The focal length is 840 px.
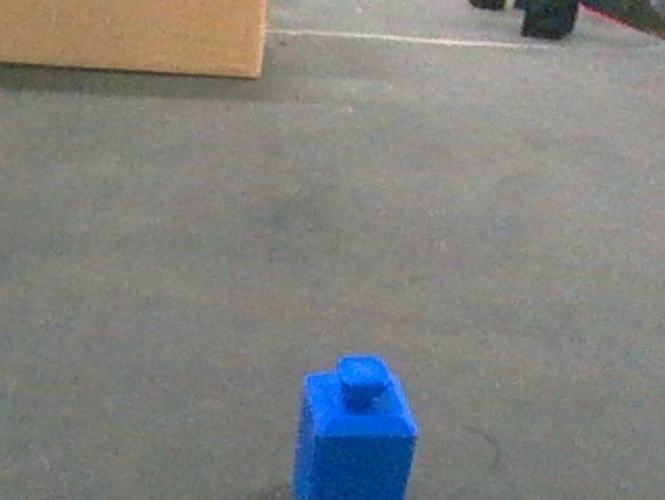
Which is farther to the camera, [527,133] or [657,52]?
[657,52]

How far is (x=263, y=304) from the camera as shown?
0.60m

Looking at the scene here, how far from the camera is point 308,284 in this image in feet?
2.11

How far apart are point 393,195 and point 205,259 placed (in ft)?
0.78

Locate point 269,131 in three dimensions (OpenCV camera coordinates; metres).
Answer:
(-0.075, -0.135, 0.984)

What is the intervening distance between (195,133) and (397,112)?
0.28 meters

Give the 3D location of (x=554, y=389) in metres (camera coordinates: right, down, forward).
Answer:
(0.137, 0.089, 0.537)

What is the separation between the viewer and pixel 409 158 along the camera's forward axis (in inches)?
37.26

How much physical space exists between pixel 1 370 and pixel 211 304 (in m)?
0.16

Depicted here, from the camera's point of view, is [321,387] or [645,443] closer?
[321,387]

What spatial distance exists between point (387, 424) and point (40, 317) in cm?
29.7

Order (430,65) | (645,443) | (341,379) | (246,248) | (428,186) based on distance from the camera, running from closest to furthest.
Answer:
(341,379), (645,443), (246,248), (428,186), (430,65)

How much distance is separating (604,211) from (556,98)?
437 millimetres

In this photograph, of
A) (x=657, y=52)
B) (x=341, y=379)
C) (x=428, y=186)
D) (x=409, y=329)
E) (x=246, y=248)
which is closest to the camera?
(x=341, y=379)

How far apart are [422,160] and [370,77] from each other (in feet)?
1.20

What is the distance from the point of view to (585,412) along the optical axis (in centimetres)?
51.8

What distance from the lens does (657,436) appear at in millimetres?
503

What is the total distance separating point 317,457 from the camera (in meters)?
0.36

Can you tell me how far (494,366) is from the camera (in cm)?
55.7

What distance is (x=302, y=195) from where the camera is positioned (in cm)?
81.1

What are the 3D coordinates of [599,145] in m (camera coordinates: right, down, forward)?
(0.309, -0.119, 1.046)

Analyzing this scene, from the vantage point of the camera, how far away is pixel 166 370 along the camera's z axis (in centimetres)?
51.1

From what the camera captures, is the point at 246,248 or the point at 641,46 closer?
the point at 246,248
